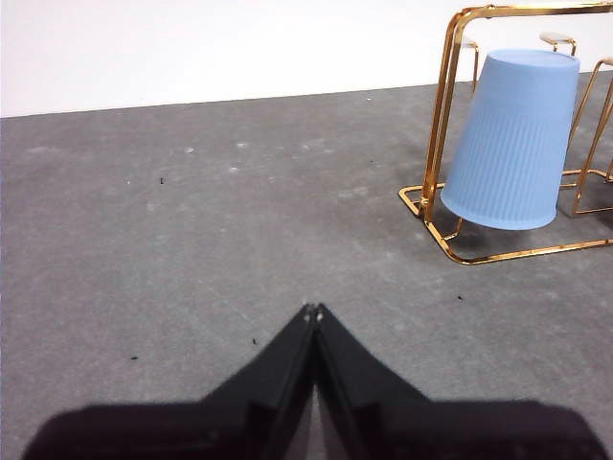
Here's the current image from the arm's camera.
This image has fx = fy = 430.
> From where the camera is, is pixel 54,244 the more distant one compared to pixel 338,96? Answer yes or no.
No.
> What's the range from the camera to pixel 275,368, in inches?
Maybe 3.6 inches.
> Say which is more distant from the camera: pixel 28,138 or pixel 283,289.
I think pixel 28,138.
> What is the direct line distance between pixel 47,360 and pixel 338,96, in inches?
They're about 23.0 inches apart.
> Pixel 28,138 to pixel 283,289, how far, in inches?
My estimate is 18.6 inches.
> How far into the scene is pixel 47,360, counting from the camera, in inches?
About 10.7 inches from the camera.
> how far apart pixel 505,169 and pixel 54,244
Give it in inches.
That's roughly 14.3 inches.
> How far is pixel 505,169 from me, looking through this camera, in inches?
Somewhere near 11.6 inches.
